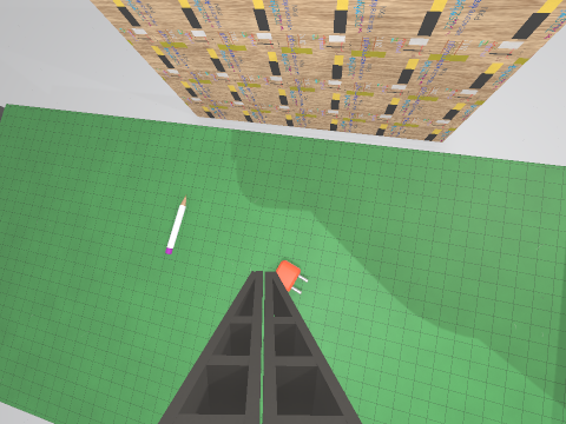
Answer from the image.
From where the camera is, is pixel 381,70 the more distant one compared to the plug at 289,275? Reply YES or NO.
YES
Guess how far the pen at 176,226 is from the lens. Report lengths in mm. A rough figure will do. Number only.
449
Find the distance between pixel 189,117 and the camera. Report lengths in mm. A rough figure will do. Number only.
1327
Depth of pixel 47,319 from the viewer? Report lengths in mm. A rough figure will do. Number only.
468
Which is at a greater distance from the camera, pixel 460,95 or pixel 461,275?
pixel 460,95
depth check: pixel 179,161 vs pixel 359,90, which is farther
pixel 359,90
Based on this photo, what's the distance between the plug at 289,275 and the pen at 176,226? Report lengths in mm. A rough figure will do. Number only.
196
